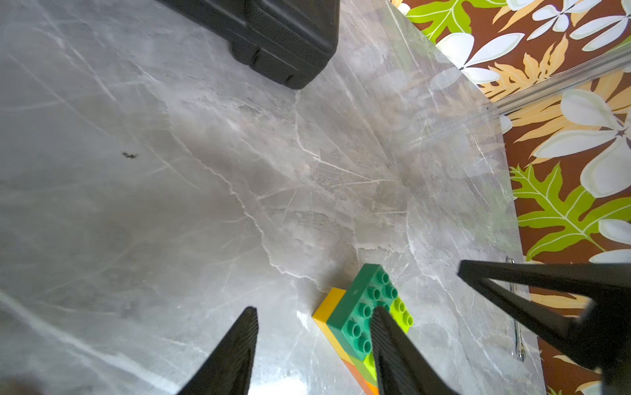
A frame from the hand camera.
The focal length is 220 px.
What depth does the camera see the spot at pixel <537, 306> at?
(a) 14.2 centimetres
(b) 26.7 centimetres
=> a
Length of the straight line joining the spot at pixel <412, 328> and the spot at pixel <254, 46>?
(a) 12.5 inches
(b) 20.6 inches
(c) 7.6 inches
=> a
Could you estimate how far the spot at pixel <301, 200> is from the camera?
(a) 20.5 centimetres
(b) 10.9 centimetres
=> a
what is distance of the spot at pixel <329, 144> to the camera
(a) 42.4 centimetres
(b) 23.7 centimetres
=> b
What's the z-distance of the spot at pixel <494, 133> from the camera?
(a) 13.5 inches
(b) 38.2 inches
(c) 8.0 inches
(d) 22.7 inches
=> d
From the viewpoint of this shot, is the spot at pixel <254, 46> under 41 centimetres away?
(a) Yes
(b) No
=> a
